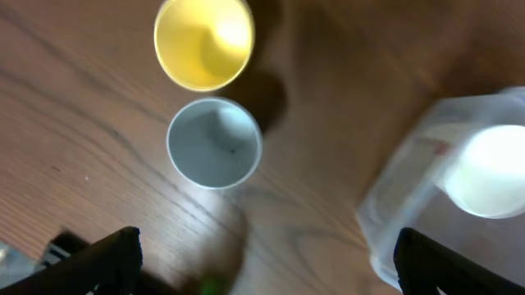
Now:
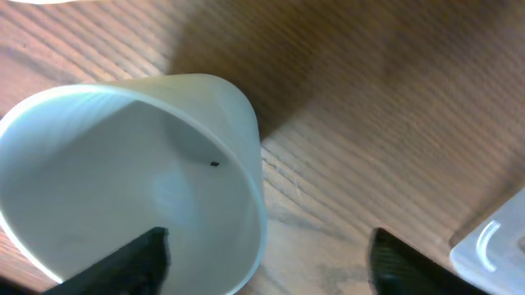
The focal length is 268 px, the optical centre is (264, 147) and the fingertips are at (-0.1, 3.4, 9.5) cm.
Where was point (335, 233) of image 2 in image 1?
[293, 202]
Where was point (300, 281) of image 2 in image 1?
[274, 237]
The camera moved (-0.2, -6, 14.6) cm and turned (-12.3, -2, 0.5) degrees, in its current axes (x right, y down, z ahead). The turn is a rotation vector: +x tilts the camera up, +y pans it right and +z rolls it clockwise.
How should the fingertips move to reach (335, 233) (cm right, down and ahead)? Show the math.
Same point in image 1: (293, 202)
Lens distortion: small
Without the rotation = (293, 202) rotated by (12.3, 2, -0.5) degrees = (302, 144)
Shift in y = 144 - 233 = -89 px
Pixels from centre = 144 - 147 = -3 px
Depth = (focal length * move down - pixels from centre * move ahead) / shift = (268 * (-6) - (-3) * 14.6) / (-89) = (-1608 - (-43.8)) / (-89) = -1564.2 / (-89) = 17.6 cm
Right of the camera = (x - centre x) * depth / focal length = (335 - 264) * 17.6 / 268 = 4.7 cm
Down from the camera = (y - centre y) * depth / focal length = (233 - 147) * 17.6 / 268 = 5.6 cm
From the fingertips = (right, down, depth) - fingertips = (4.7, 5.6, 17.6) - (-0.1, 3.4, 9.5) = (4.8, 2.2, 8.1) cm
Is that point where the fingertips would close? no
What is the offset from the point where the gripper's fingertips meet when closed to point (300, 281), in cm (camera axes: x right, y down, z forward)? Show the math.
Same point in image 1: (274, 237)
Lens distortion: small
Without the rotation = (274, 237) rotated by (12.3, 2, -0.5) degrees = (283, 176)
Shift in y = 176 - 281 = -105 px
Pixels from centre = 176 - 147 = 29 px
Depth = (focal length * move down - pixels from centre * move ahead) / shift = (268 * (-6) - 29 * 14.6) / (-105) = (-1608 - 423.4) / (-105) = -2031.4 / (-105) = 19.3 cm
Right of the camera = (x - centre x) * depth / focal length = (300 - 264) * 19.3 / 268 = 2.6 cm
Down from the camera = (y - centre y) * depth / focal length = (281 - 147) * 19.3 / 268 = 9.7 cm
From the fingertips = (right, down, depth) - fingertips = (2.6, 9.7, 19.3) - (-0.1, 3.4, 9.5) = (2.7, 6.3, 9.8) cm
Is that point where the fingertips would close? no
